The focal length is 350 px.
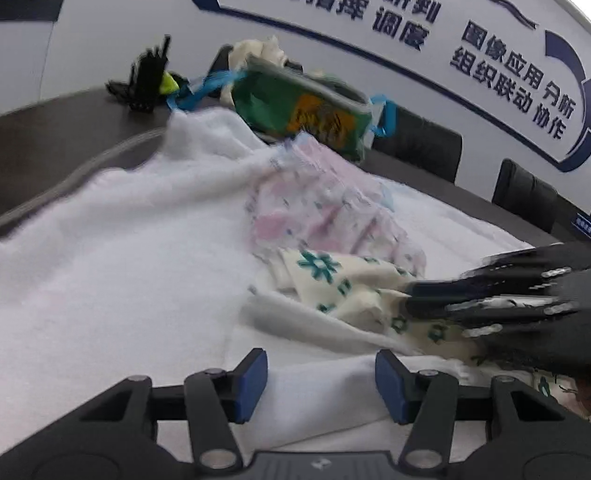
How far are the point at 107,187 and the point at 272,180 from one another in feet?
0.475

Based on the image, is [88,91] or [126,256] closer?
[126,256]

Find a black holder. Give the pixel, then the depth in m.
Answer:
(146, 80), 0.610 m

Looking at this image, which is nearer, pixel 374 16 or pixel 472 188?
pixel 374 16

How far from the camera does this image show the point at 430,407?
73 millimetres

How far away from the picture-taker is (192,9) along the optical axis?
208.5cm

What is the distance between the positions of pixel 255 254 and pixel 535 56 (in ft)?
10.427

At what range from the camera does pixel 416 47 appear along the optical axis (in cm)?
222.2

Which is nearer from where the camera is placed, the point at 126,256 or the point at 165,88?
the point at 126,256

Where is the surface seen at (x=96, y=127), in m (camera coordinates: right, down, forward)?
(-0.308, -0.180, 0.456)

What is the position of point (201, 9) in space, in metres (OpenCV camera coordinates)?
(-0.715, -1.700, 2.090)

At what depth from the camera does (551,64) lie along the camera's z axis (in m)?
2.139

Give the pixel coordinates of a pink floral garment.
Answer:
(322,212)

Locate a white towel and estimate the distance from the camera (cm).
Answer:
[87, 263], 20.0 cm

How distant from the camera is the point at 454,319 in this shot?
19.4cm

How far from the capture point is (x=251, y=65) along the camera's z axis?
2.134ft

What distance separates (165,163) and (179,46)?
7.875ft

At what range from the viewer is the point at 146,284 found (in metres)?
0.205

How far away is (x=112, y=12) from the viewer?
73.06 inches

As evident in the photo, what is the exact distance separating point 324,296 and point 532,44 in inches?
125.32
